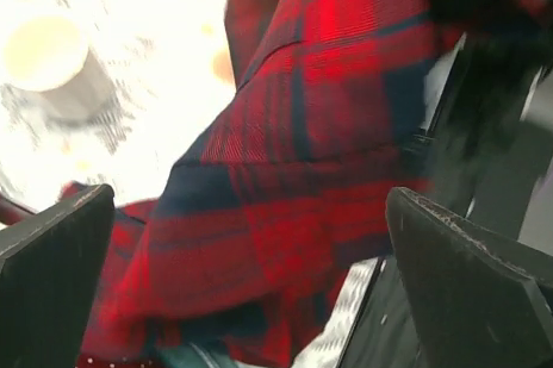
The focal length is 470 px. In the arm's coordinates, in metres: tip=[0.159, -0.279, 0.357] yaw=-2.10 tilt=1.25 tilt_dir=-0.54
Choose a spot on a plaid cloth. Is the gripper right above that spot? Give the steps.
Plaid cloth: at (232, 263)
Where the gripper would land: (248, 224)
Gap right in the picture ≈ -0.006 m
Gap up in the picture ≈ -0.013 m
Picture right, in the arm's axes = (cos(yaw), sin(yaw)) = (cos(-2.10), sin(-2.10)) = (-0.505, -0.863)
Picture up, in the arm's axes = (-sin(yaw), cos(yaw)) = (0.863, -0.505)
Move = gap right * picture right + gap up * picture up = -0.006 * (-0.505, -0.863) + (-0.013) * (0.863, -0.505) = (-0.008, 0.012) m
New position = tip + move = (0.159, -0.279) + (-0.008, 0.012) = (0.151, -0.267) m
Length of the move = sqrt((-0.008)^2 + 0.012^2) = 0.014 m
Lined up (within 0.02 m)? 0.014 < 0.02, so yes
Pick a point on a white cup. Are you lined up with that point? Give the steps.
White cup: at (42, 55)
Where the gripper would land: (248, 224)
Gap right in the picture ≈ -0.187 m
Gap up in the picture ≈ 0.185 m
Picture right, in the arm's axes = (cos(yaw), sin(yaw)) = (cos(-2.10), sin(-2.10)) = (-0.505, -0.863)
Picture up, in the arm's axes = (-sin(yaw), cos(yaw)) = (0.863, -0.505)
Move = gap right * picture right + gap up * picture up = -0.187 * (-0.505, -0.863) + 0.185 * (0.863, -0.505) = (0.254, 0.068) m
New position = tip + move = (0.159, -0.279) + (0.254, 0.068) = (0.413, -0.211) m
Length of the move = sqrt(0.254^2 + 0.068^2) = 0.263 m
Lined up (within 0.02 m)? 0.263 >= 0.02, so no
